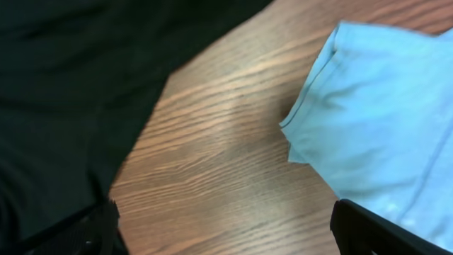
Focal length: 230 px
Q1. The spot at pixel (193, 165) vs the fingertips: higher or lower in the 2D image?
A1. higher

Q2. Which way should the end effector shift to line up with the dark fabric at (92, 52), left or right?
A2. left

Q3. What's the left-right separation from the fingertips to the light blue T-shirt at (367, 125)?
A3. right: 0.131 m

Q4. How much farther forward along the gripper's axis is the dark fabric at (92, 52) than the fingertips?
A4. 0.191 m

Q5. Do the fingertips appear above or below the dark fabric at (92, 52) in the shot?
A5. below

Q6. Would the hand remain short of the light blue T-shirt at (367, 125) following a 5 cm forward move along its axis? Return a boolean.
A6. true

